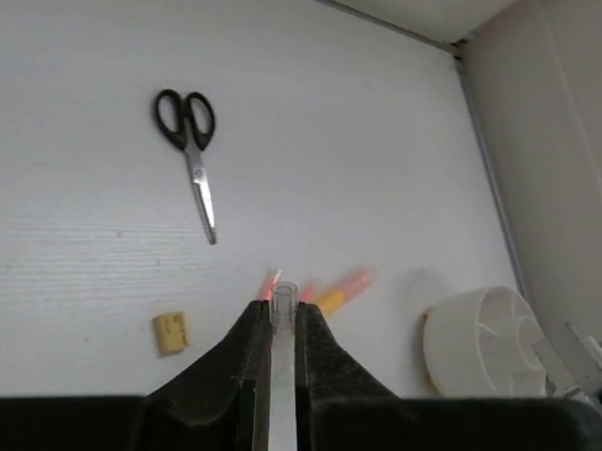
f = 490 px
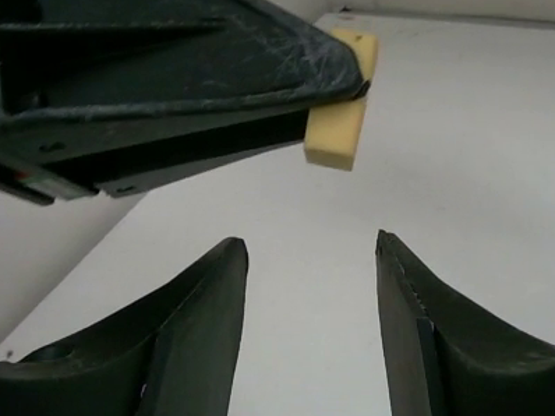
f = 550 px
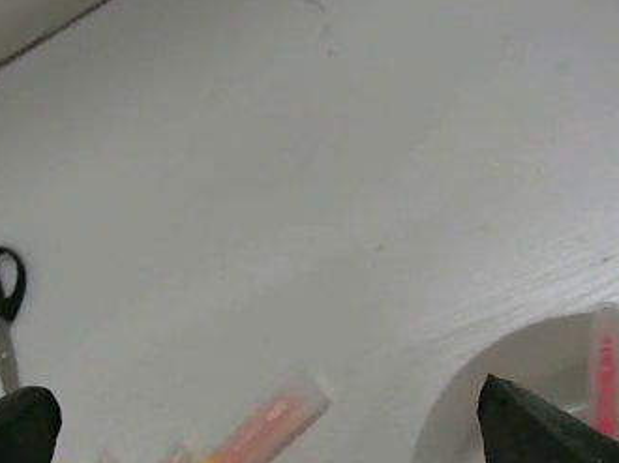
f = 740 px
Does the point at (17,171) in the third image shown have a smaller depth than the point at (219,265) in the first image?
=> No
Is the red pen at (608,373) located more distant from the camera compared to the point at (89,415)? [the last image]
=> No
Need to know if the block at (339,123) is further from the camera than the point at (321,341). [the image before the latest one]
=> No
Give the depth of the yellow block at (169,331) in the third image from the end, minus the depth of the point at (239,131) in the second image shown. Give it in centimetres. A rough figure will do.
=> 25cm
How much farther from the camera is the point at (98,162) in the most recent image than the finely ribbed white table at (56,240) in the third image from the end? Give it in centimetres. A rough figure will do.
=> 18cm
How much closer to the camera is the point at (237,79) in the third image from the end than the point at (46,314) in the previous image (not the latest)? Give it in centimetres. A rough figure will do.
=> 15cm
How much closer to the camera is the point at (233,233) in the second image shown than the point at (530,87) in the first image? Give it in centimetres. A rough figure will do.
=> 22cm
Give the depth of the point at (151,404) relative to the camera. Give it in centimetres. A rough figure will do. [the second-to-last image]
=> 7cm
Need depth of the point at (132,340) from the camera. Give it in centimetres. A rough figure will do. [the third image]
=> 48cm
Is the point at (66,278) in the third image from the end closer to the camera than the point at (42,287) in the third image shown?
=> Yes
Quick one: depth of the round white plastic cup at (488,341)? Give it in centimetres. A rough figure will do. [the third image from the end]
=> 55cm
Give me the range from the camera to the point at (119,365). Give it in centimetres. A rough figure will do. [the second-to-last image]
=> 7cm
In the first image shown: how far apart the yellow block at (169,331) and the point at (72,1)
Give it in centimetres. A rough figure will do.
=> 32cm
